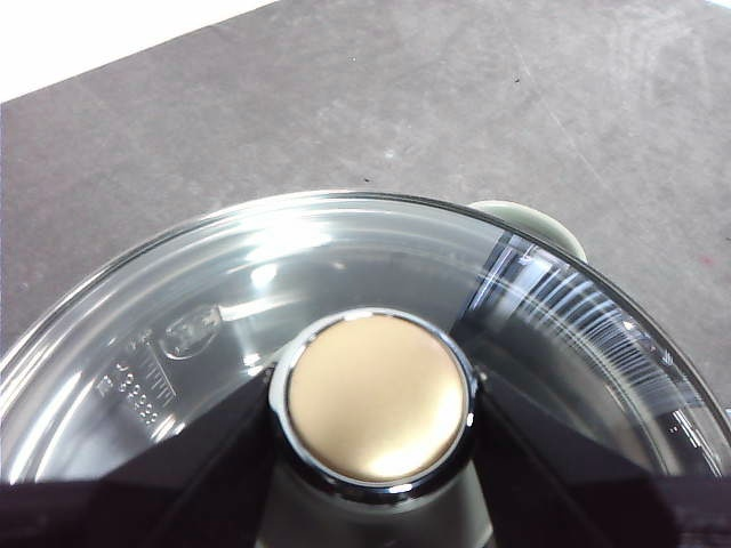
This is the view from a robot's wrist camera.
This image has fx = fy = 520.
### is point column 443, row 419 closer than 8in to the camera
Yes

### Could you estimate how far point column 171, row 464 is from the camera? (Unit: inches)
3.3in

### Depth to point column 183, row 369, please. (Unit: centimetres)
17.1cm

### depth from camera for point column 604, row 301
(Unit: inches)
6.6in

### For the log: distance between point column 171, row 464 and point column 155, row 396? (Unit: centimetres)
9.2cm

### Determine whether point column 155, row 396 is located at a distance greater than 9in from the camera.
No

